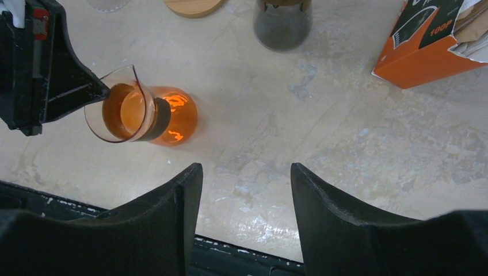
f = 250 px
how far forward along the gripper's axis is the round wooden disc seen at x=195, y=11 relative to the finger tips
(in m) About 0.321 m.
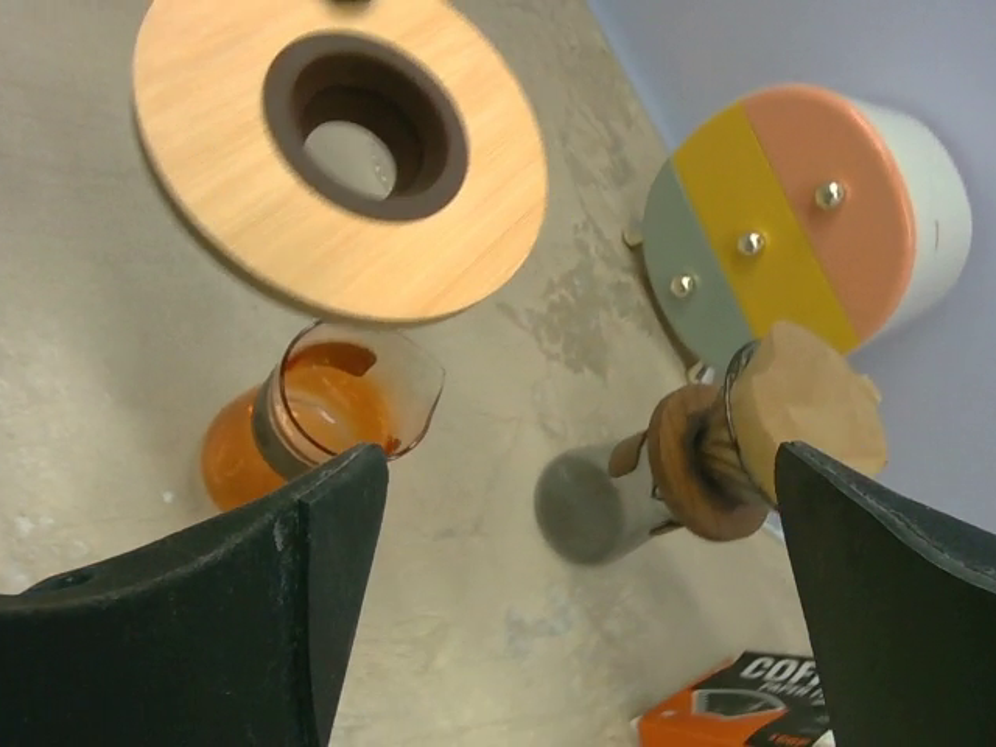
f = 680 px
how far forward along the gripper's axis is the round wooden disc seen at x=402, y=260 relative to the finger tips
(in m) About 0.067 m.
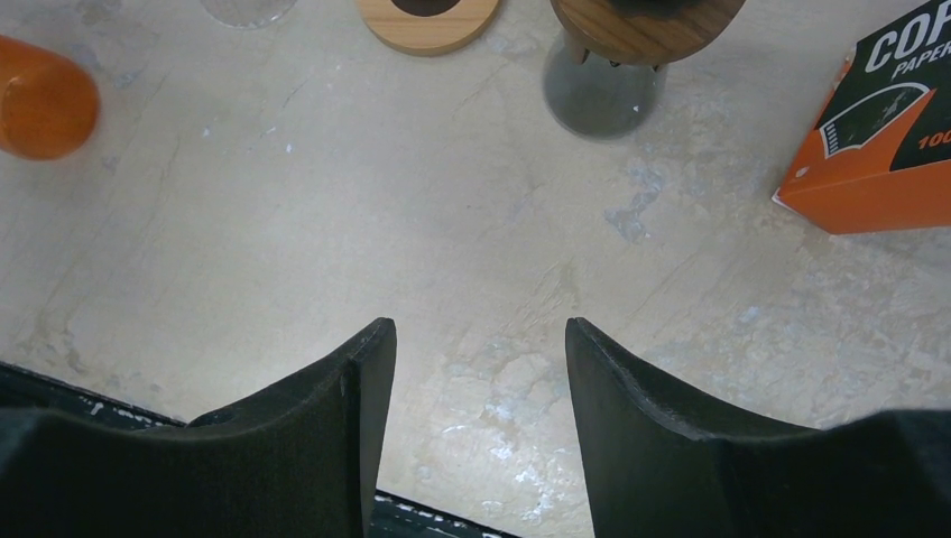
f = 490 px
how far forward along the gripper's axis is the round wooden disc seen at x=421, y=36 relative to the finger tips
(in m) About 0.297 m.
